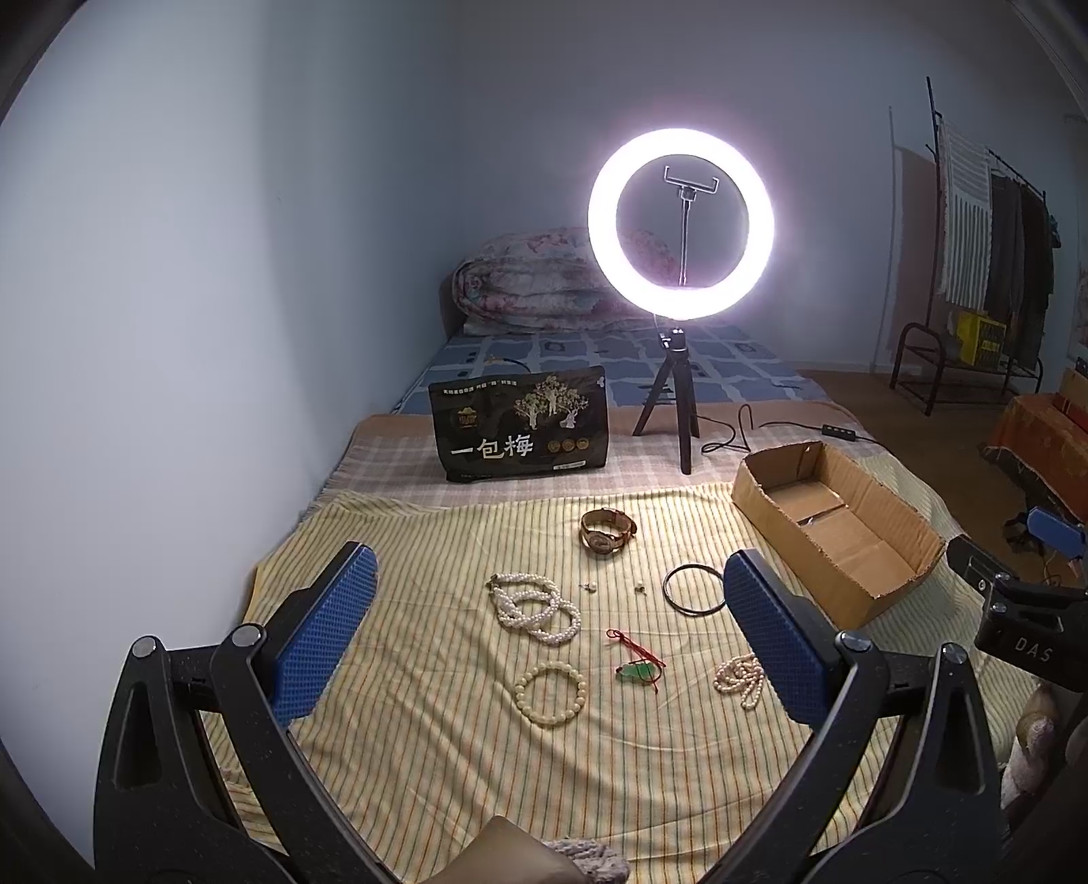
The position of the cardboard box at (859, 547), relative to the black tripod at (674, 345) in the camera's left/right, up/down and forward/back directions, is 20.4 cm right, 26.5 cm down and 17.2 cm back.
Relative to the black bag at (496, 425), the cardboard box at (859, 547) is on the right in the image.
